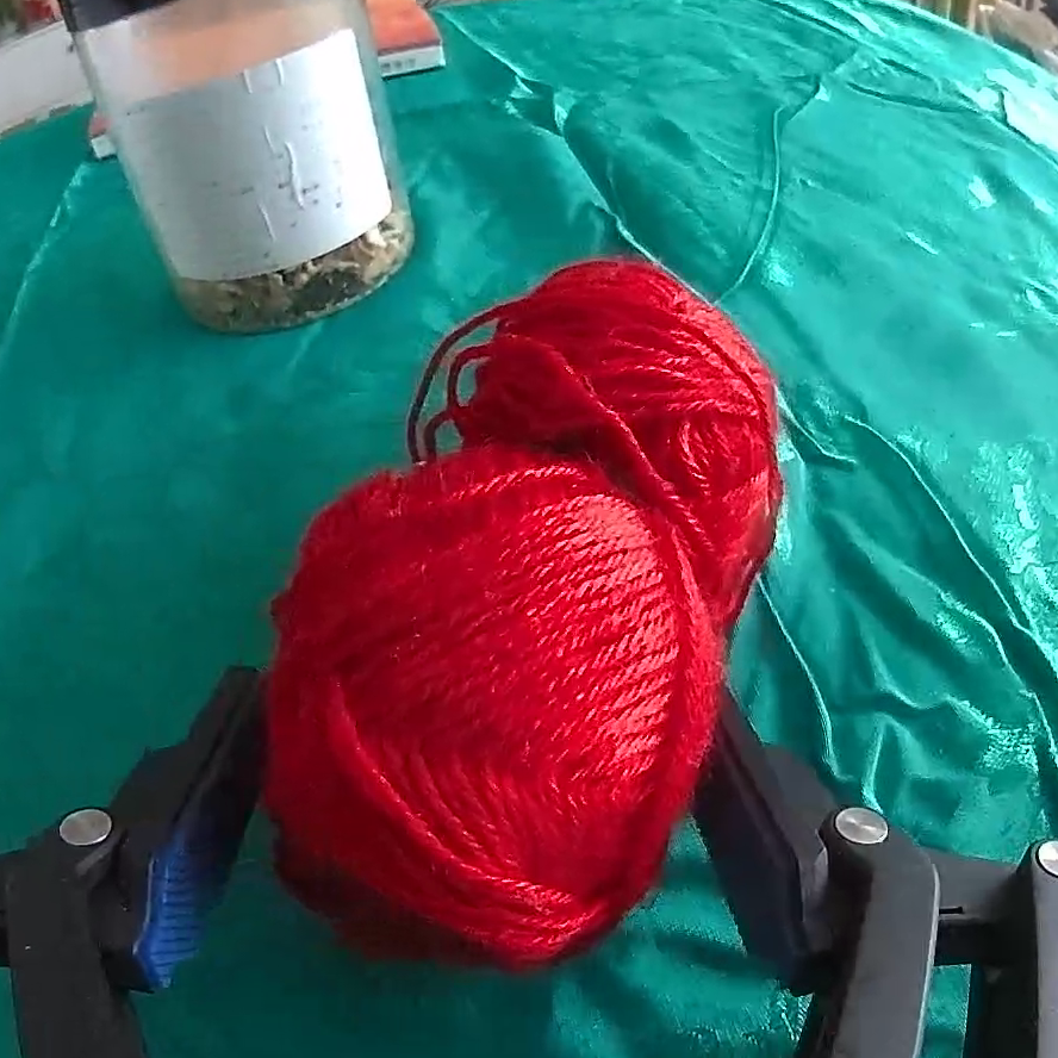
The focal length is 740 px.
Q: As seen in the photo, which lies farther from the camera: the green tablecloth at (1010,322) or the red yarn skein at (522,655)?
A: The green tablecloth.
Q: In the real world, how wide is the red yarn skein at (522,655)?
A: 5.6 cm.
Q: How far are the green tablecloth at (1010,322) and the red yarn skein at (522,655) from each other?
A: 20.1 cm.
